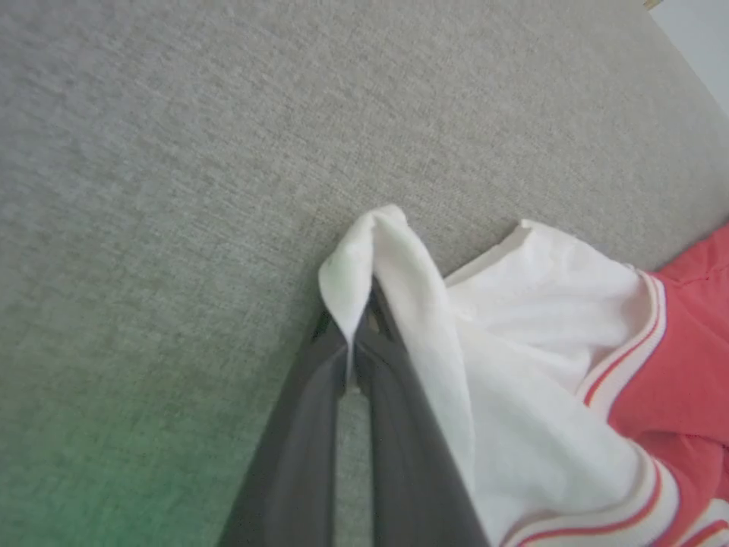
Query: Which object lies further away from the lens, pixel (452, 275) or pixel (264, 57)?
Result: Pixel (452, 275).
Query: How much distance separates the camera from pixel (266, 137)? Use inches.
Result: 3.8in.
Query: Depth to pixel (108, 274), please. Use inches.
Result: 3.1in.
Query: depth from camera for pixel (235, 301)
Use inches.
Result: 3.6in.
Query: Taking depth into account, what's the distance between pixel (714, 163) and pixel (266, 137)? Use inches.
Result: 11.6in.
